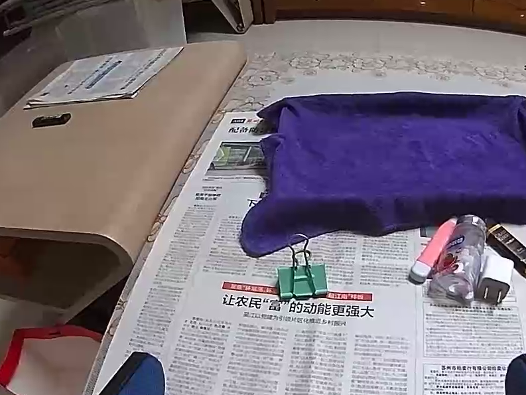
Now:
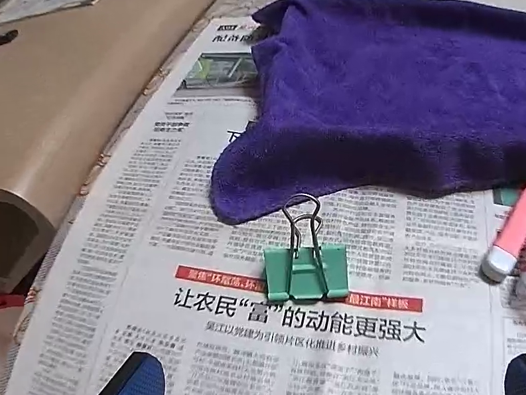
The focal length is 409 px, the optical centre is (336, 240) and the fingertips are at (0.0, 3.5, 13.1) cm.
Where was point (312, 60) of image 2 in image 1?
[302, 149]
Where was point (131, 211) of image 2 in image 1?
[188, 251]
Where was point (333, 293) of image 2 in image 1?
[318, 291]
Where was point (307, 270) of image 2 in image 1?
[303, 279]
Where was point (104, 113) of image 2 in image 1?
[159, 186]
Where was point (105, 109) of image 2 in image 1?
[159, 184]
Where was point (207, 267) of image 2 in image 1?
[242, 282]
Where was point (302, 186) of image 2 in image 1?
[299, 232]
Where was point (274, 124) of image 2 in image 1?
[279, 196]
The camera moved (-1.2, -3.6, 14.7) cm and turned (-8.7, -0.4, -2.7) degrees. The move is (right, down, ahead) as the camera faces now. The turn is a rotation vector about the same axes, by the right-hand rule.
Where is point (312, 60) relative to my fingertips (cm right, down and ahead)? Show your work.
Match in image 1: (302, 149)
Lens distortion: too large to triangulate
Depth ≈ 30.3 cm
Right of the camera ≈ -1.9 cm
Down from the camera ≈ -14.3 cm
Offset = (right, down, depth) − fingertips = (-1.9, -14.3, 30.3) − (0.0, 3.5, 13.1) = (-1.9, -17.8, 17.2) cm
Between the fingers? no
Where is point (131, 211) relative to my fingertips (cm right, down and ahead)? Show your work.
Match in image 1: (188, 251)
Lens distortion: too large to triangulate
Depth ≈ 23.9 cm
Right of the camera ≈ -13.1 cm
Down from the camera ≈ -1.9 cm
Offset = (right, down, depth) − fingertips = (-13.1, -1.9, 23.9) − (0.0, 3.5, 13.1) = (-13.1, -5.4, 10.8) cm
Between the fingers? no
